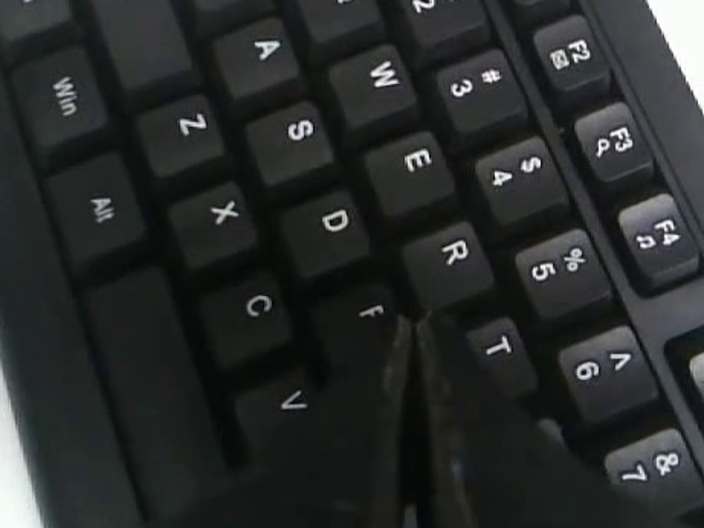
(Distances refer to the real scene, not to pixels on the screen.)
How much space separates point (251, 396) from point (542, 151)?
0.071 m

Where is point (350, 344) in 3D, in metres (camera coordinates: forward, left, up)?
(0.140, 0.000, -0.015)

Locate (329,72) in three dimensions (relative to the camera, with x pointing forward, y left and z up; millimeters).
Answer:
(146, 5, 38)

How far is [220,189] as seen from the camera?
0.479ft

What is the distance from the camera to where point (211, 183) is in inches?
5.82

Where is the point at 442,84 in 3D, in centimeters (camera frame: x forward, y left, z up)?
(14.3, -1.7, 3.5)

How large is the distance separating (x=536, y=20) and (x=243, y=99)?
6.0 centimetres

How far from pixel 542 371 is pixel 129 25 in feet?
0.346

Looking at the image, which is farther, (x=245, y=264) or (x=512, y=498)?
(x=245, y=264)

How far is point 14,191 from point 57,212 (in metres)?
0.011

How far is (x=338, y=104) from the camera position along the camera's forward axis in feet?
0.477

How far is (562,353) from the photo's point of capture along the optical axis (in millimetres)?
136

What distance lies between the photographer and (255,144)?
0.480 feet

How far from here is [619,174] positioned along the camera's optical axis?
0.138 meters

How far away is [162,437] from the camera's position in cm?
14.3

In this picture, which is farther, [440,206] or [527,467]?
[440,206]

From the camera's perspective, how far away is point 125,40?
0.151 metres

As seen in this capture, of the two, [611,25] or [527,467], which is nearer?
[527,467]

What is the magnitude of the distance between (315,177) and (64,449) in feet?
0.223

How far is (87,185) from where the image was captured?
0.150 metres

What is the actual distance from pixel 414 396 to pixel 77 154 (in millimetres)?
89
